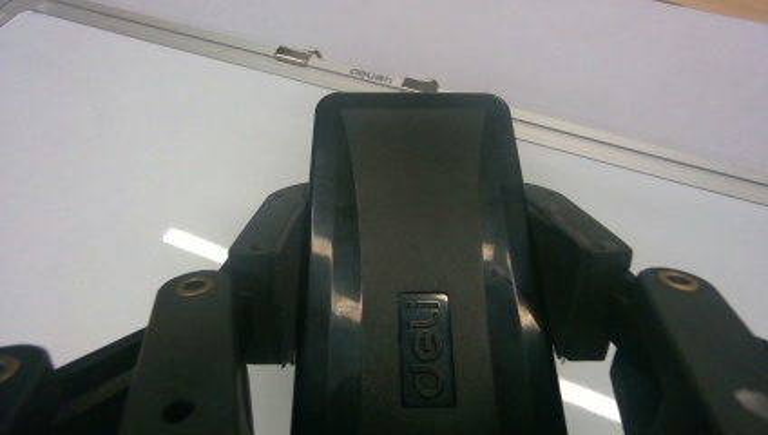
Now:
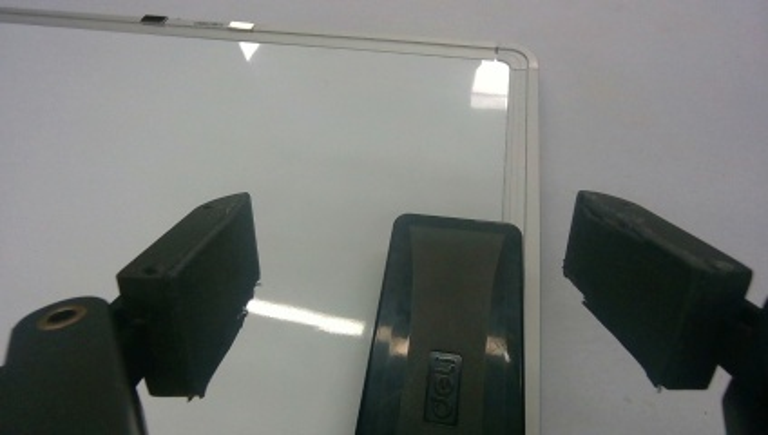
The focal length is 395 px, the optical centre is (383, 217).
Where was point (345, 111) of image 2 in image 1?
hidden
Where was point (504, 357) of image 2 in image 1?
moved
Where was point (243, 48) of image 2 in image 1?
hidden
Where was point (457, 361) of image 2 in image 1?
moved
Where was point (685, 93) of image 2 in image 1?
out of view
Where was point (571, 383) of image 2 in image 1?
out of view
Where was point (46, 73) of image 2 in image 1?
[146, 121]
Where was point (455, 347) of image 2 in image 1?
moved
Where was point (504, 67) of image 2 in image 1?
out of view
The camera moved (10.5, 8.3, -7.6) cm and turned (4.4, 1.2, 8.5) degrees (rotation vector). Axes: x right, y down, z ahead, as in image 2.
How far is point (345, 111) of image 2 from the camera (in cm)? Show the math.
Same point in image 1: hidden, so can't triangulate
Depth ≈ 23.0 cm
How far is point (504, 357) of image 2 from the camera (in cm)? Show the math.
Same point in image 1: it moved, so can't triangulate
Depth ≈ 12.3 cm
